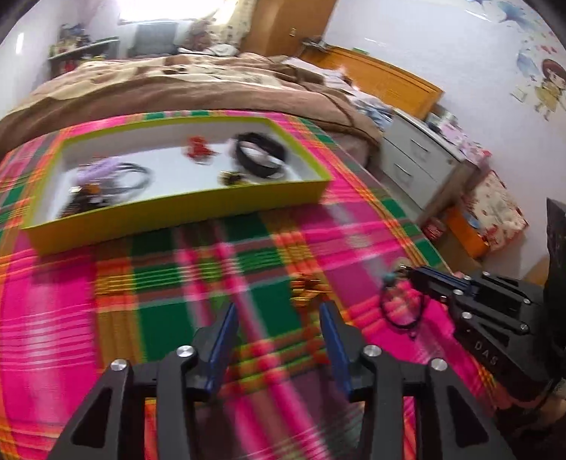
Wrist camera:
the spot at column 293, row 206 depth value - 22 centimetres.
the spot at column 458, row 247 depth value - 92 centimetres.
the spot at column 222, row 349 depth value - 8 centimetres.
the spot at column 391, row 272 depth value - 19 centimetres.
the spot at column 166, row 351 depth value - 11 centimetres.
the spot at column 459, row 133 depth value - 89 centimetres.
